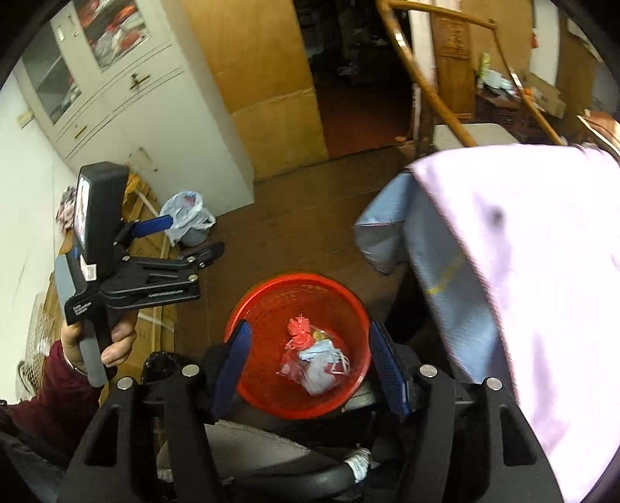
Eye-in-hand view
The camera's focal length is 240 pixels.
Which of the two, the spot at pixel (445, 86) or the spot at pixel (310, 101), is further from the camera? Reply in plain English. The spot at pixel (310, 101) is farther.
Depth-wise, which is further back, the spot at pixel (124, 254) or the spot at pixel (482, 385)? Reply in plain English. The spot at pixel (124, 254), it's more distant.
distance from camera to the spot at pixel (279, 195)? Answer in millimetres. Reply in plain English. 1344 mm from the camera.
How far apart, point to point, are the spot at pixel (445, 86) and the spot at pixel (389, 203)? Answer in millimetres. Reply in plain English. approx 770 mm
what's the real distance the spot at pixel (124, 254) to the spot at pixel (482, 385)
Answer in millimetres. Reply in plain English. Roughly 250 mm in a straight line.
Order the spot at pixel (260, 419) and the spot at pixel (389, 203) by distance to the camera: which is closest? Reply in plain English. It looks like the spot at pixel (389, 203) is nearer.
